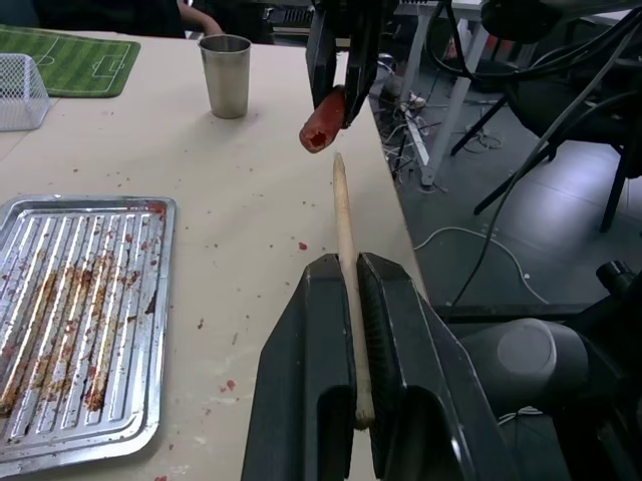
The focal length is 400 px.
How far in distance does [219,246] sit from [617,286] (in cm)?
51.3

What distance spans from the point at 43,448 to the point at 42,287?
0.123 meters

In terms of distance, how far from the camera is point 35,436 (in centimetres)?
22.0

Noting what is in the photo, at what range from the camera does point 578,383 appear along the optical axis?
0.380 metres

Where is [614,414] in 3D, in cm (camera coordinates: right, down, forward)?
(27.6, 15.9, 35.7)

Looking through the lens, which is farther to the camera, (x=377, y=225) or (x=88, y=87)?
(x=88, y=87)

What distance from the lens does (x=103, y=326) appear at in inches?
10.81

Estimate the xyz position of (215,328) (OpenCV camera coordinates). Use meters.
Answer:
(-0.073, 0.062, 0.285)

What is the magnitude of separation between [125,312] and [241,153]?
9.24 inches

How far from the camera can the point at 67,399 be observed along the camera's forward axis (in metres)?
0.237

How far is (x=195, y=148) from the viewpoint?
1.485ft

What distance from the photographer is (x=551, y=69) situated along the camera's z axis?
1.028 feet

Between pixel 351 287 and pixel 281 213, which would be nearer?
pixel 351 287

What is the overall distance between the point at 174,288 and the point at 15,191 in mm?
202

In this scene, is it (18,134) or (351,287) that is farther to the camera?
(18,134)

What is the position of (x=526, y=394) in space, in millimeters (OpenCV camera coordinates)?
(210, 152, 388)

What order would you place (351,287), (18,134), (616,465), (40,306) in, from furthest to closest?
(18,134) > (616,465) > (40,306) > (351,287)

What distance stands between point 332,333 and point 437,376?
0.018 meters

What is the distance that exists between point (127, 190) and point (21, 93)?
0.682ft

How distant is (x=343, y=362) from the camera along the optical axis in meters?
0.062

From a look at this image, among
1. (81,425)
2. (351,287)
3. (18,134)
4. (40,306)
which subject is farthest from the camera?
(18,134)

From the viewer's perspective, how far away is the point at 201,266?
0.323m

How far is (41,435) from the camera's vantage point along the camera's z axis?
8.70 inches
